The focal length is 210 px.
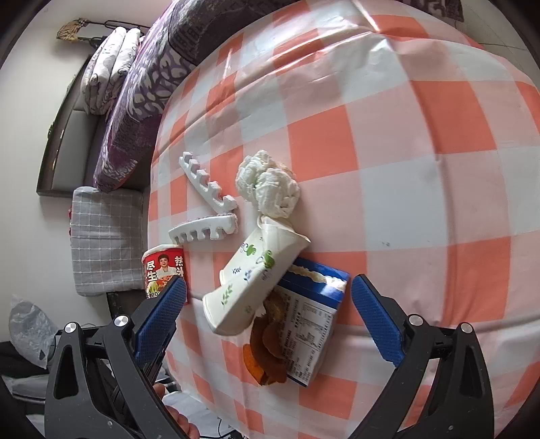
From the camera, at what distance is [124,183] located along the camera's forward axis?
1.01 m

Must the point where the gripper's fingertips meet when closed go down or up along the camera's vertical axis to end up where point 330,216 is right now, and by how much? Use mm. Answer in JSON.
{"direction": "up", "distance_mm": 39}

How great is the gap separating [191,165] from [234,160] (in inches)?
2.46

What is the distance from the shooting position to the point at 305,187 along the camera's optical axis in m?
0.16

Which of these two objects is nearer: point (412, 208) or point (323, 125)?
point (412, 208)

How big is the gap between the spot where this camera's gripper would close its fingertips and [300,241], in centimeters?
2.9

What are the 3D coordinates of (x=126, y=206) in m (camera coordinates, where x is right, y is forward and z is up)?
(-0.929, 1.111, 0.094)

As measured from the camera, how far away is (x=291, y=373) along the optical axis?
14.1 cm

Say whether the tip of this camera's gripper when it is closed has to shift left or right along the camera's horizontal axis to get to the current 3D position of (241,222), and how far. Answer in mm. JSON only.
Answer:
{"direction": "left", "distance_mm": 29}

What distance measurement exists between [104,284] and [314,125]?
4.527ft

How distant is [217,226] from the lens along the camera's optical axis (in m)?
0.20

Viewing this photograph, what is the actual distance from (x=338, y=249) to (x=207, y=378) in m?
0.30

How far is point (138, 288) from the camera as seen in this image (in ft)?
3.65

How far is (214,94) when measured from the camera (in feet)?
0.77

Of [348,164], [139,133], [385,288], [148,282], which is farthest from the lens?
[139,133]

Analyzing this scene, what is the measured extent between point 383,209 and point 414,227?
0.02 meters

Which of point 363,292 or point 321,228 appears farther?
point 321,228

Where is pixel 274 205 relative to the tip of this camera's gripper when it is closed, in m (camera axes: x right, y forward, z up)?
(0.002, 0.014, 0.047)

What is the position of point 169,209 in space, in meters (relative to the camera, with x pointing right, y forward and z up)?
(-0.163, 0.311, 0.018)

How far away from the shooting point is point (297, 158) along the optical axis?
166 mm

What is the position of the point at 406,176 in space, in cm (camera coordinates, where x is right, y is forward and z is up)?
(8.8, 11.1, 2.8)

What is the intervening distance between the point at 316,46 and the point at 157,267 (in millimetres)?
323

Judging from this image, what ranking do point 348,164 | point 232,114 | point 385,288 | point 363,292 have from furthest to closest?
point 232,114
point 348,164
point 385,288
point 363,292

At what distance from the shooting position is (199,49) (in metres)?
0.29

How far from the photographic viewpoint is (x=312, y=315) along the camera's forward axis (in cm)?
13.4

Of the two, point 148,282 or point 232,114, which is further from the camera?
point 148,282

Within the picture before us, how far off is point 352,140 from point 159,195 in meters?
0.33
